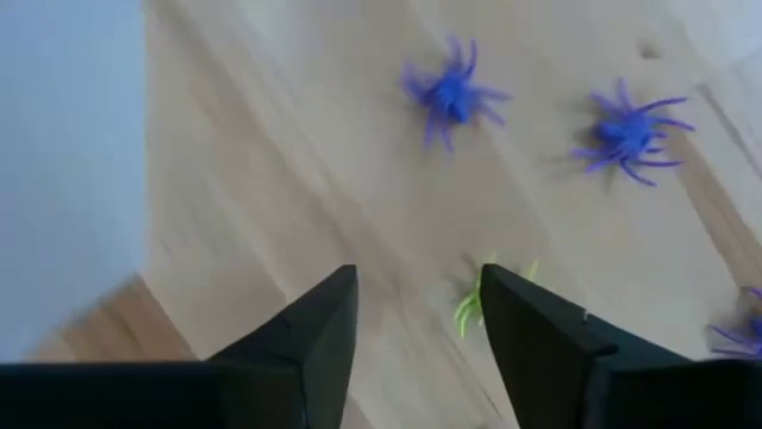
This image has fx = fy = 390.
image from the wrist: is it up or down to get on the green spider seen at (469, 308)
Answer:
Down.
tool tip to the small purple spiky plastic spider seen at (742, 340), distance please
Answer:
11.5 centimetres.
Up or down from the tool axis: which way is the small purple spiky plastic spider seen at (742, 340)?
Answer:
Down.
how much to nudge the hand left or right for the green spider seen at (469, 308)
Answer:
1.8 centimetres right.
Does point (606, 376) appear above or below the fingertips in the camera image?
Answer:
Below.
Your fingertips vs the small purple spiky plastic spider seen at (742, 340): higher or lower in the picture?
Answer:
Higher.
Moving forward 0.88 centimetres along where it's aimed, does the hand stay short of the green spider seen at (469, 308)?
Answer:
Yes.
